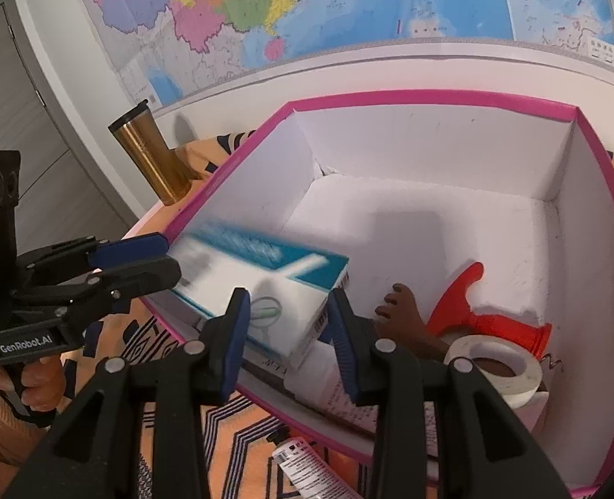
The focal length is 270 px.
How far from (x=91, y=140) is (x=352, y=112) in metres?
1.356

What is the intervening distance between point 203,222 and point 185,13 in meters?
0.346

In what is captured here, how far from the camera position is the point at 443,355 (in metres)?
0.139

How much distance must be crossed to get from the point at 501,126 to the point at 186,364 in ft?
0.841

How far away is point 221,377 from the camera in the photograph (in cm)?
7.1

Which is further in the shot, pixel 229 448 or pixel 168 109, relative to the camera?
pixel 168 109

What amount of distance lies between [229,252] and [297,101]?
18.9 centimetres

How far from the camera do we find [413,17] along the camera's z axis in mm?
166

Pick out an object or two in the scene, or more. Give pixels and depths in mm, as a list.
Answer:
- white tape roll (498, 365): 118 mm
- medicine box (263, 285): 137 mm
- pink box (428, 98): 184 mm

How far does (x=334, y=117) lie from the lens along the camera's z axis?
0.821 feet

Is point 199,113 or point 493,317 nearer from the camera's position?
point 493,317

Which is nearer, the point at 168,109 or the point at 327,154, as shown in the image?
the point at 327,154

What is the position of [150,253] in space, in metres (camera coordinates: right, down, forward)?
(-0.108, 0.005, 0.164)

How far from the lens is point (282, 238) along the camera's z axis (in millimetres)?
286

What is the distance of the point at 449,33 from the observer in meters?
0.161

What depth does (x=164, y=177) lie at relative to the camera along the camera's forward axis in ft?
1.409

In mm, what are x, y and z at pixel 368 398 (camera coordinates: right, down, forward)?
(19, 45, 70)

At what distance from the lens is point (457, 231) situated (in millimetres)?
213
